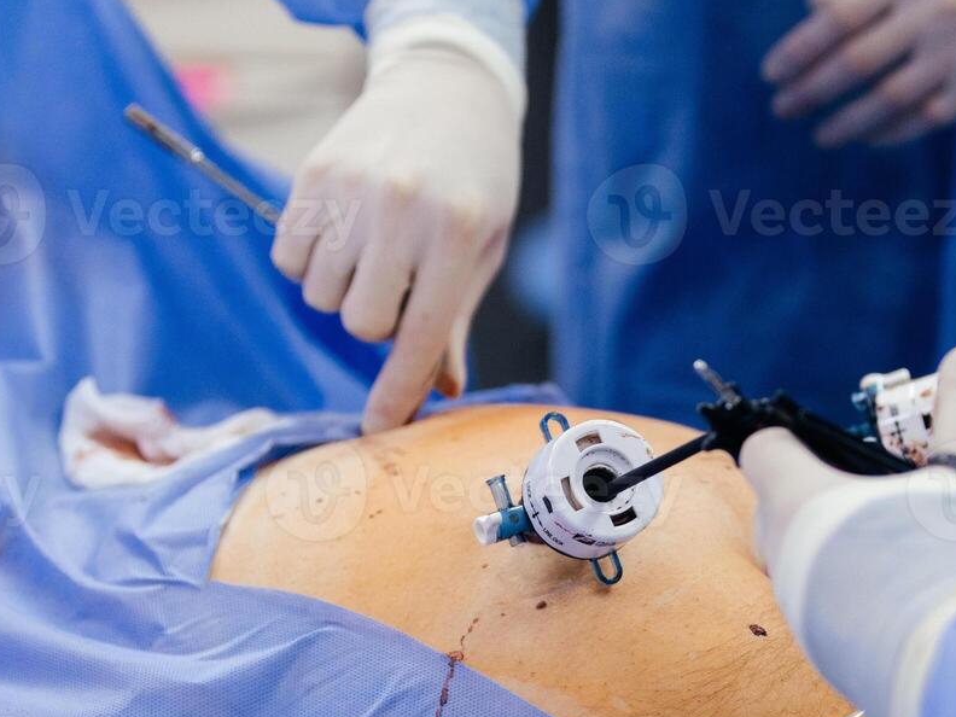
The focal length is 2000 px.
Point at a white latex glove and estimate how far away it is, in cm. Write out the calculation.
Position in the image: (411, 205)
Endpoints: (371, 432), (442, 13)
Span in pixels = sqrt((442 - 371)^2 + (432 - 13)^2) = 425 px
True span: about 19.0 cm
Depth = focal length * true span / span in pixels = 2000 * 19.0 / 425 = 89.4 cm
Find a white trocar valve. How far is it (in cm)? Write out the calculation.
Position in the image: (573, 495)
Endpoints: (477, 537), (651, 458)
Span in pixels = sqrt((651 - 477)^2 + (537 - 458)^2) = 191 px
True span: about 7.0 cm
Depth = focal length * true span / span in pixels = 2000 * 7.0 / 191 = 73.3 cm
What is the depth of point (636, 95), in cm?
104.8
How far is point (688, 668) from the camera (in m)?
0.732
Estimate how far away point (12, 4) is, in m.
0.968
